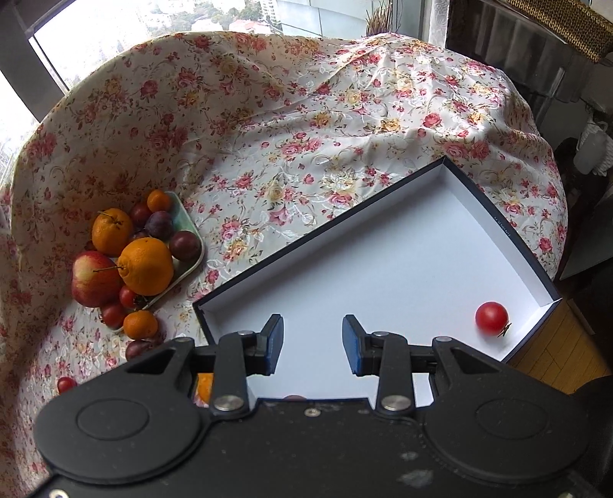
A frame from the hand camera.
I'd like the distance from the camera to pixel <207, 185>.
37.1 cm.
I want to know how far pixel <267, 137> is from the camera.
38.9 cm.
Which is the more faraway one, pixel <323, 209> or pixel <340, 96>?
Pixel <340, 96>.
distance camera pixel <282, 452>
4.2 cm.
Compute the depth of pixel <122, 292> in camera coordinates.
28.5 cm.
